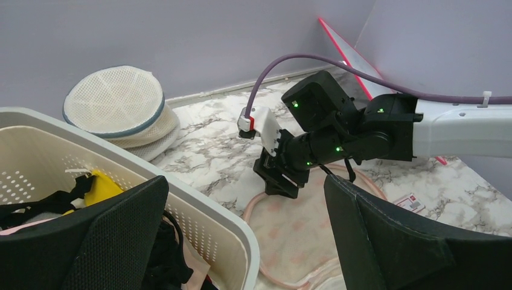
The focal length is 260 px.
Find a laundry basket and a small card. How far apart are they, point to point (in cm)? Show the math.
Laundry basket: pixel (47, 147), depth ≈ 34.6 cm
Small card: pixel (415, 205), depth ≈ 54.5 cm
Offset across the image ≈ 62.3 cm
Depth offset = 54.5 − 34.6 = 19.9 cm
Straight-line distance = √(offset across the image² + depth offset²) = √(62.3² + 19.9²) = 65.4 cm
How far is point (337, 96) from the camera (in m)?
0.338
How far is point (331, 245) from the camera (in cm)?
46.9
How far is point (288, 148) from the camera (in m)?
0.418
